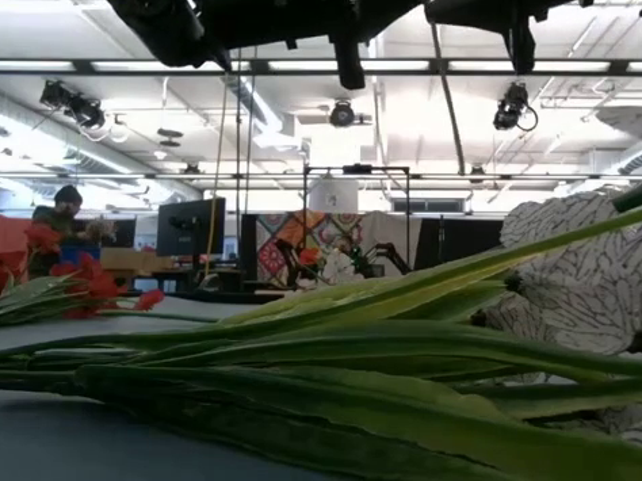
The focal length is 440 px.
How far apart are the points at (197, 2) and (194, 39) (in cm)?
4.6
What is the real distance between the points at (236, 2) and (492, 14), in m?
0.232
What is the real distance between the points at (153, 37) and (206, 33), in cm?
4.5
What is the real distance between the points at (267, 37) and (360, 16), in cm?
9.3
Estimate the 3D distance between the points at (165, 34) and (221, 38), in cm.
4.6
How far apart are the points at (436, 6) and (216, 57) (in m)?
0.212
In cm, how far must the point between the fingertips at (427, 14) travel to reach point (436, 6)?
1.3
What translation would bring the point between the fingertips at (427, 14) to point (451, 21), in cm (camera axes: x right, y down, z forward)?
2.2, 0.9, -0.5
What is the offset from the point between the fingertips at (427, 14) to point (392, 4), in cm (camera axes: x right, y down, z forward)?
-3.4, -1.2, 0.6
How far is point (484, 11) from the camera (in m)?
0.411
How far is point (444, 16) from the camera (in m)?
0.415
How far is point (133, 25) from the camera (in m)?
0.379
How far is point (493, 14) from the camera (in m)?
0.407
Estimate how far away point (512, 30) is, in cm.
44.5
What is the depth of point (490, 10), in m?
0.410
